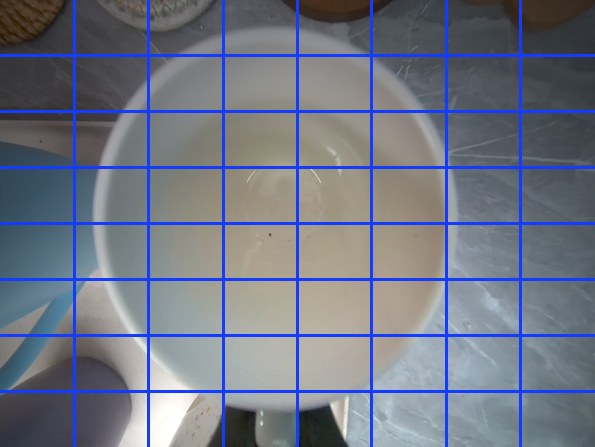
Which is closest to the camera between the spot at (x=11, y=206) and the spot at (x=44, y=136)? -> spot at (x=11, y=206)
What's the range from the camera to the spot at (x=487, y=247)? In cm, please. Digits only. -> 18
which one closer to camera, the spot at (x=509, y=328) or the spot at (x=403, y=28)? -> spot at (x=403, y=28)
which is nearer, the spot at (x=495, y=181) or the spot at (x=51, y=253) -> spot at (x=51, y=253)
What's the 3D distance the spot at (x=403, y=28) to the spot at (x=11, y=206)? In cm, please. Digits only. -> 22
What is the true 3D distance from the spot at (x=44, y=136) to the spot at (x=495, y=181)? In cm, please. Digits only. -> 31
